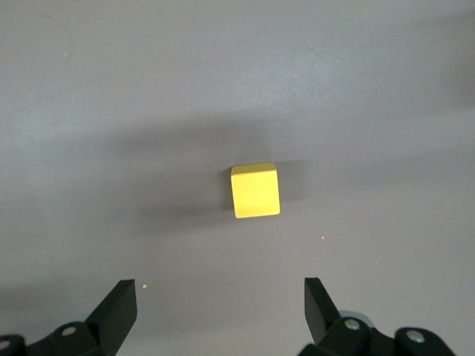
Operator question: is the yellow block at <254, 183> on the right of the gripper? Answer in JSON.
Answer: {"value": true}
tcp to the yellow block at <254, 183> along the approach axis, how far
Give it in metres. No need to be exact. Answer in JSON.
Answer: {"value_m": 0.15}
